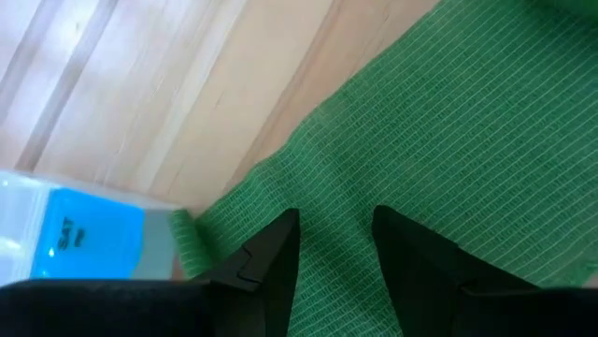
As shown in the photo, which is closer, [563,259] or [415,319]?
[415,319]

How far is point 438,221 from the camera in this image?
105 millimetres

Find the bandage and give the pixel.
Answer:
(336,202)

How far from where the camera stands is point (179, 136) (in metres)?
0.127

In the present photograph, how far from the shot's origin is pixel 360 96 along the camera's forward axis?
116 mm

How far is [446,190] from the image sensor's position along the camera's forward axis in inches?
4.17

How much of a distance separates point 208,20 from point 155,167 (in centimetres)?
6.5

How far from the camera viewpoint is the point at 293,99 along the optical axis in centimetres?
12.3

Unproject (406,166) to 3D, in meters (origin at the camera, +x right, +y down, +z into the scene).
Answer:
(0.038, -0.002, 0.110)

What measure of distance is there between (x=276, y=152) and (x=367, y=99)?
41mm

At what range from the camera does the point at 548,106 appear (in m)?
0.101

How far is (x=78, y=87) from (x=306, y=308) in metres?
0.139

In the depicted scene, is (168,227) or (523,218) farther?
(168,227)

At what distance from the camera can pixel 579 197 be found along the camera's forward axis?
97mm

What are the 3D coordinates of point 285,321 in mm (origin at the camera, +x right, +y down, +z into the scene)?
(-4, 41, 82)

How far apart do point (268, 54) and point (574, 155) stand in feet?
0.372

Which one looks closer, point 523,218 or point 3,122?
point 523,218

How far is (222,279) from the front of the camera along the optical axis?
0.197ft
